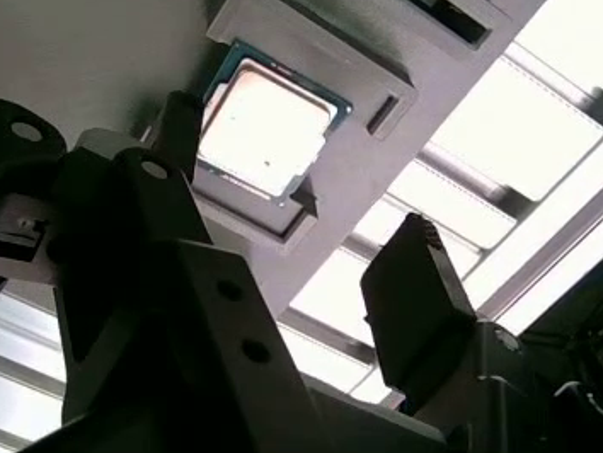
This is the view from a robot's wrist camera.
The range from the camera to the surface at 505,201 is 23.2cm.
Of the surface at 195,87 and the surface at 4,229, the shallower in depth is the surface at 4,229.
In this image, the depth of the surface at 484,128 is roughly 21.5cm.
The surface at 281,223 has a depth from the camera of 20.9cm.
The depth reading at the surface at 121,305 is 9.8cm.
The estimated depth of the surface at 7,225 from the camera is 10.0cm.
